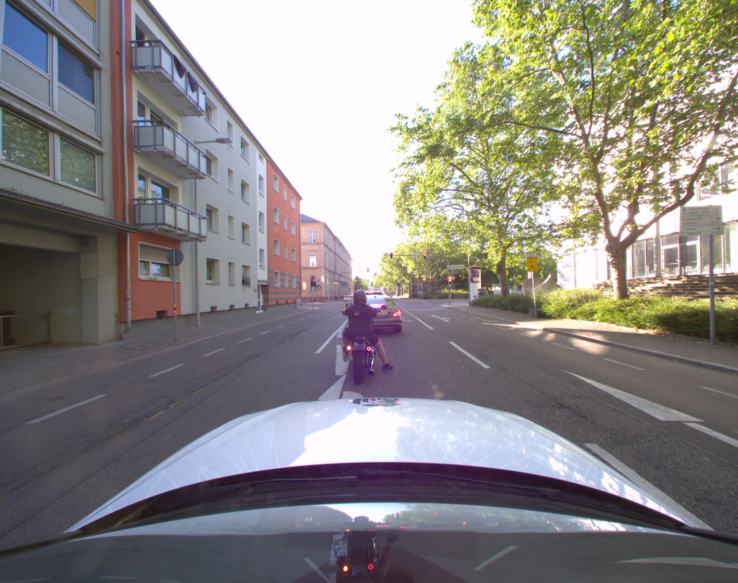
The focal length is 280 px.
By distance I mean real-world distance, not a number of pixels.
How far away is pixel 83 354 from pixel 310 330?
267 inches

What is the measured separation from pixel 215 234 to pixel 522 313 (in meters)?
18.1

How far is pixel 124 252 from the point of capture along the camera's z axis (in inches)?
380

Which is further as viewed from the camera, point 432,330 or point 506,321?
point 506,321

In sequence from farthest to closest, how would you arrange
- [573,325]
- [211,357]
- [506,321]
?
[506,321] > [573,325] > [211,357]

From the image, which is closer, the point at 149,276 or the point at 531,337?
the point at 531,337

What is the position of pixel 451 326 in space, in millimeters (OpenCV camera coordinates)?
(3630, 1516, 12364)

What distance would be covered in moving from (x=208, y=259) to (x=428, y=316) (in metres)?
12.7

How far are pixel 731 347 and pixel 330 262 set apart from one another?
2053 inches

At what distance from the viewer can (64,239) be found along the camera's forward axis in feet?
27.9

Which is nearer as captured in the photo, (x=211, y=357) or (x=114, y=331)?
(x=211, y=357)

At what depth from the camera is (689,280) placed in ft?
49.6

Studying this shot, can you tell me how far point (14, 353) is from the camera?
754 centimetres

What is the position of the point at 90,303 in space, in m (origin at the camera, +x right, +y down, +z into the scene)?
(-8.77, 0.38, 8.99)

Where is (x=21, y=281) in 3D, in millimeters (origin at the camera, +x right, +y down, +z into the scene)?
(-11243, -318, 9236)

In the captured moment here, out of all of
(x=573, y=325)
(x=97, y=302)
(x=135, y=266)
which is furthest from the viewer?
(x=573, y=325)

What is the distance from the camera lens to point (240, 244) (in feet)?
58.8

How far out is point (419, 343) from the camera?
8319 mm

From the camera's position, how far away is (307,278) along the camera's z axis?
4885 cm

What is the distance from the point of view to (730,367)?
533 cm

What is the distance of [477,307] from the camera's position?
77.4 ft

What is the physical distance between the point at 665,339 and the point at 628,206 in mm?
6797

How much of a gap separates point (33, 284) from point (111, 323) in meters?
2.68
